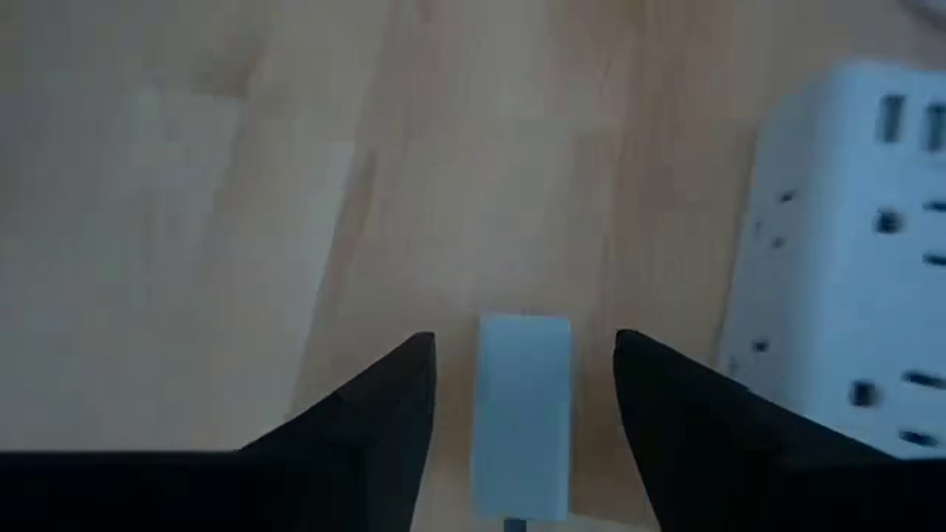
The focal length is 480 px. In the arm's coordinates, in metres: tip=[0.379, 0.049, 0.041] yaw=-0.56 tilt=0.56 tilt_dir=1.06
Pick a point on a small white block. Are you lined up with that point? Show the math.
Small white block: pixel (521, 399)
Where the gripper would land: (525, 350)
Offset right in the picture ≈ -0.002 m
Offset up in the picture ≈ -0.010 m
Picture right, in the arm's axes = (cos(yaw), sin(yaw)) = (cos(-0.56), sin(-0.56)) = (0.847, -0.531)
Picture up, in the arm's axes = (-sin(yaw), cos(yaw)) = (0.531, 0.847)
Move = offset right · picture right + offset up · picture up = -0.002 · (0.847, -0.531) + (-0.010) · (0.531, 0.847) = (-0.007, -0.007) m
New position = tip + move = (0.379, 0.049) + (-0.007, -0.007) = (0.372, 0.042) m
Distance to move = √((-0.007)² + (-0.007)²) = 0.010 m
Lined up (within 0.02 m)? 0.010 < 0.02, so yes
